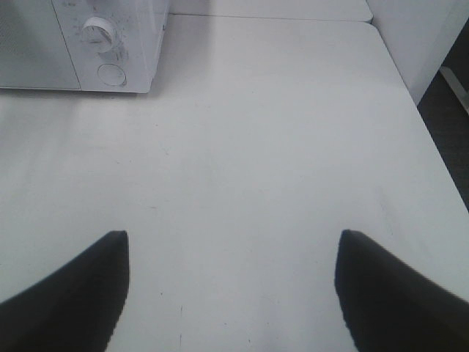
[INFO] measured depth of the round button @ (111, 73): 19.1 inches
[INFO] the round button @ (111, 73) width, estimated: 1.4 inches
[INFO] the microwave camera range: 17.1 inches
